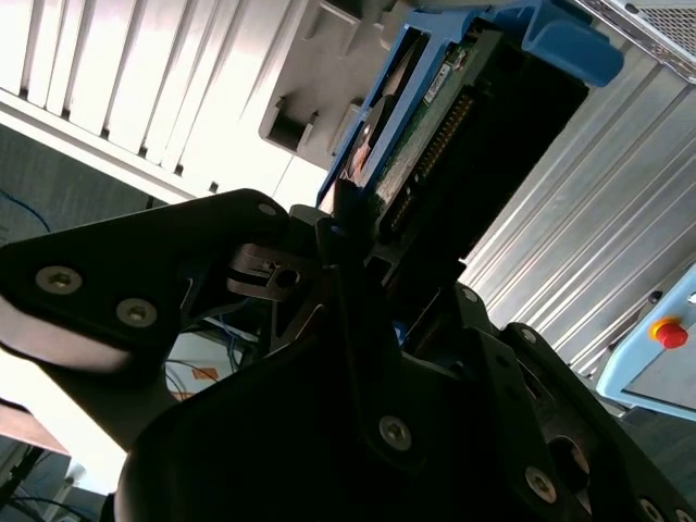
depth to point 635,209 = 0.466 m.
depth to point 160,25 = 0.384 m.
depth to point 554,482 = 0.071 m.
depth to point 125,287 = 0.079 m.
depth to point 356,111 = 0.404 m.
